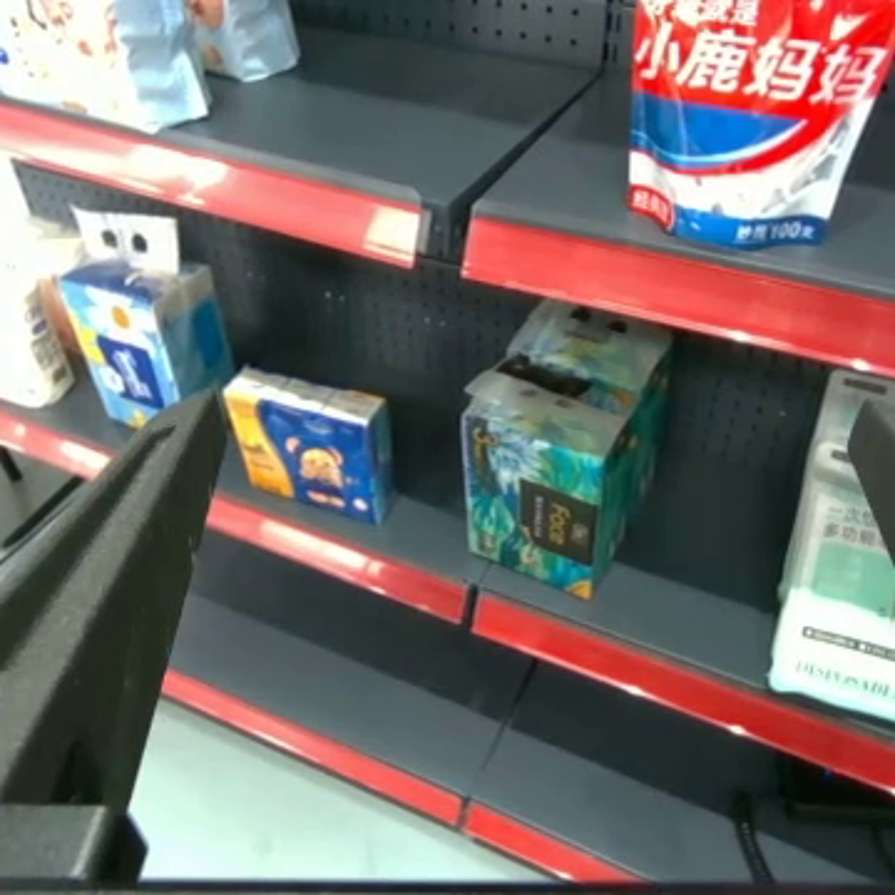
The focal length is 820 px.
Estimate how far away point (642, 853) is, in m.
0.941
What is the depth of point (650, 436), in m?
0.776
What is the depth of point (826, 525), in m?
0.712
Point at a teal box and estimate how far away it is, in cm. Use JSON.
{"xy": [147, 321], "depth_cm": 80.7}
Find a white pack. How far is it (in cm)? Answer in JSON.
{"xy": [849, 660], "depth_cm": 67.7}
